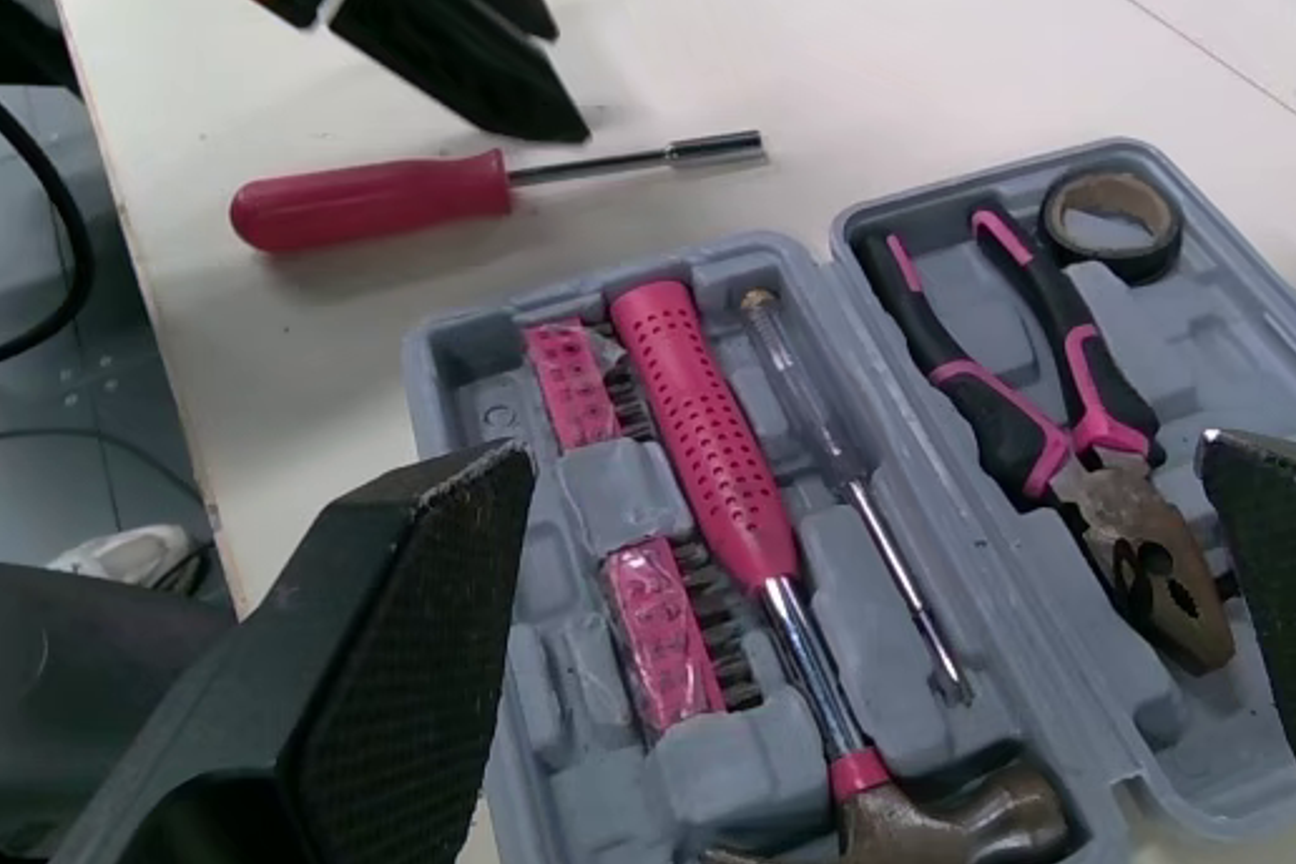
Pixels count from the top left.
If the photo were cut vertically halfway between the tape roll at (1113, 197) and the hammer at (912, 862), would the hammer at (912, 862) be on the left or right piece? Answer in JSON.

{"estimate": "left"}

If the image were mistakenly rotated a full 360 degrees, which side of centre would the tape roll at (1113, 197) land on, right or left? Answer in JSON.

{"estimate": "right"}

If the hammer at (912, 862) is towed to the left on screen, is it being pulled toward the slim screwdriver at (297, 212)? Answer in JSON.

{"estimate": "yes"}

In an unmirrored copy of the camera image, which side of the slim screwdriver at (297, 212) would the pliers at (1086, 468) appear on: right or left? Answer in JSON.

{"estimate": "right"}

